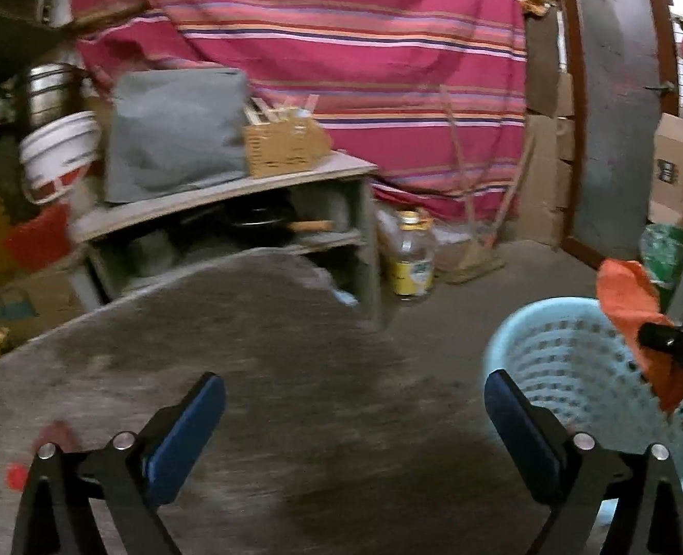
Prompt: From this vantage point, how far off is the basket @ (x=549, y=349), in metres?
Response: About 0.302 m.

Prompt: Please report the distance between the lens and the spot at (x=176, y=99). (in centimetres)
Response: About 61.7 cm.

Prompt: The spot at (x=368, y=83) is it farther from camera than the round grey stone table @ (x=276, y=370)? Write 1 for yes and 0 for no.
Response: 1

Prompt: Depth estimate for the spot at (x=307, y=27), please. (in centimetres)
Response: About 82.7 cm.

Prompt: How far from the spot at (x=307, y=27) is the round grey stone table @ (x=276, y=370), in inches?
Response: About 42.7 in.

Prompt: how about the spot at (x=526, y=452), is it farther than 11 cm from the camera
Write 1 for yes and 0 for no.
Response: 0

